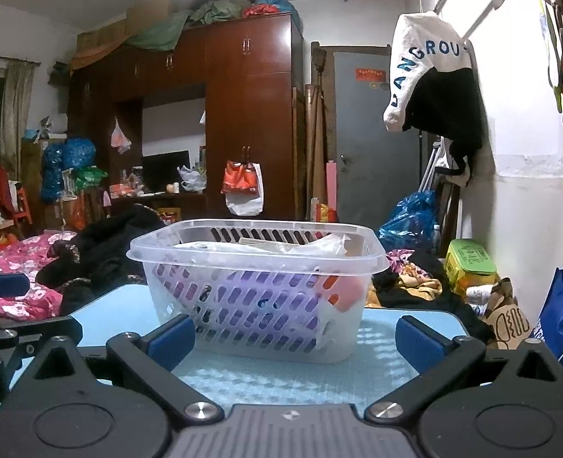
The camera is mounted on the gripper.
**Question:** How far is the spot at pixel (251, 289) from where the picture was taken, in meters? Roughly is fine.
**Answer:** about 0.32 m

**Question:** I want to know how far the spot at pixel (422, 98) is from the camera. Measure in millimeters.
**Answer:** about 1144 mm

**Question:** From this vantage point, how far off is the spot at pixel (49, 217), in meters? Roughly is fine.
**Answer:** about 2.70 m

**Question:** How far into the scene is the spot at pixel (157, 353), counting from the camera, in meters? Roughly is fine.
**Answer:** about 0.10 m

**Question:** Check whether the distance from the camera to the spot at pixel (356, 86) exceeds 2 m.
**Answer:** yes

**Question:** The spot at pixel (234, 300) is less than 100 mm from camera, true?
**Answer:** no

